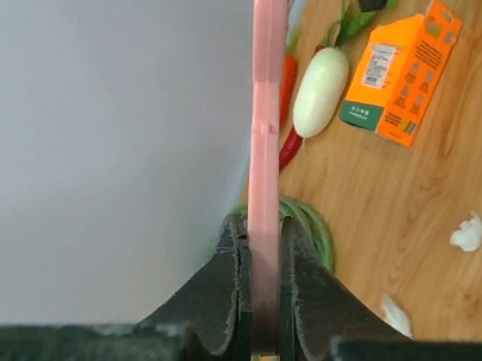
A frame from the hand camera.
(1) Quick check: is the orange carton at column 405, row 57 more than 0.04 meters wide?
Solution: Yes.
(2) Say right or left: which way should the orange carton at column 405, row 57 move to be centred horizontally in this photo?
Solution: Left.
